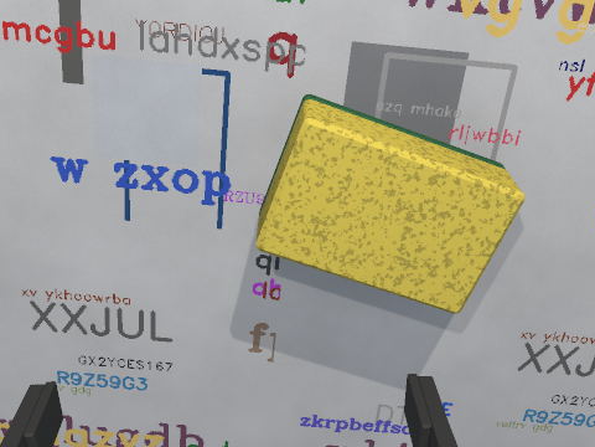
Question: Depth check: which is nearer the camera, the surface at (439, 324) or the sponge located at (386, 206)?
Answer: sponge located at (386, 206)

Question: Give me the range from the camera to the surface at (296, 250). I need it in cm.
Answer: 26.2

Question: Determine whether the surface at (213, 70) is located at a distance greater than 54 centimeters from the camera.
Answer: No.

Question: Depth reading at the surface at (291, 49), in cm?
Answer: 26.0

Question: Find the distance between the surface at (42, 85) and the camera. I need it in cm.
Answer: 26.6

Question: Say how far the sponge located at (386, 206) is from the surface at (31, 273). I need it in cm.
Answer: 16.2

